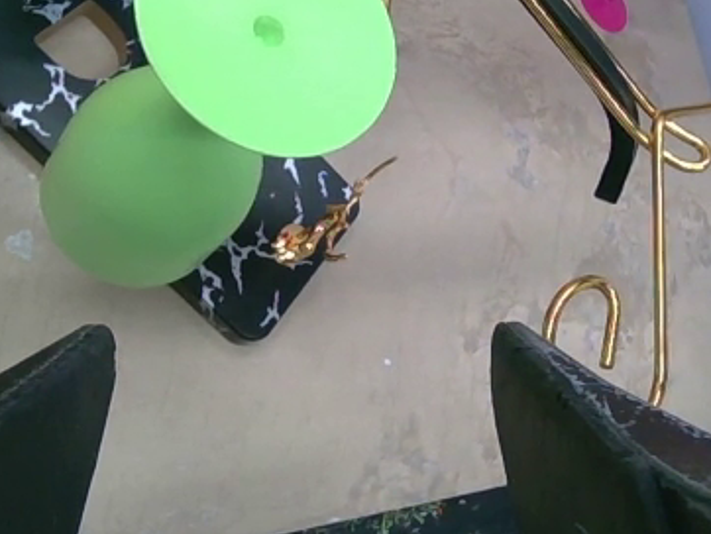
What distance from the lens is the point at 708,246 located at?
799mm

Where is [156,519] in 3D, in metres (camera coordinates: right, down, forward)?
(-0.112, 0.140, 0.434)

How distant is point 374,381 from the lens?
53.4cm

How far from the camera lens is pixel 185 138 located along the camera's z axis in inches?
9.93

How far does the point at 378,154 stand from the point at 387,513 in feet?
0.848

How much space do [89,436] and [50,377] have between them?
24 mm

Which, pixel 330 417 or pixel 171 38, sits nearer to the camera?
pixel 171 38

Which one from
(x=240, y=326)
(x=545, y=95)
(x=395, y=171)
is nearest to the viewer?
(x=240, y=326)

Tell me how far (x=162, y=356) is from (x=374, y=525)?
0.589 ft

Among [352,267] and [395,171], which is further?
[395,171]

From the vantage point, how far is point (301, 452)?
1.612ft

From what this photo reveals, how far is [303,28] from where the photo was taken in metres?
0.207

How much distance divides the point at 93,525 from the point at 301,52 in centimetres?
31.4

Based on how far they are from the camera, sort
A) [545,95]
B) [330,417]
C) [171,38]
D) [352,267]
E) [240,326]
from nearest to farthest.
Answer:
[171,38] < [240,326] < [330,417] < [352,267] < [545,95]

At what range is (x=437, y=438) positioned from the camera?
551 mm

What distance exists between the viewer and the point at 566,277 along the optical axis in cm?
66.7

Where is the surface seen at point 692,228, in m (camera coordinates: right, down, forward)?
(0.350, -0.040, 0.794)

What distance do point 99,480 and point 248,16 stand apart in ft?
1.011

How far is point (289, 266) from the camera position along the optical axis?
496 mm

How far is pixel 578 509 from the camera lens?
99 millimetres

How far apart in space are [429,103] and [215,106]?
0.461m

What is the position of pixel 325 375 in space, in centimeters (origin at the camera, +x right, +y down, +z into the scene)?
(-2.0, 7.1, 51.3)
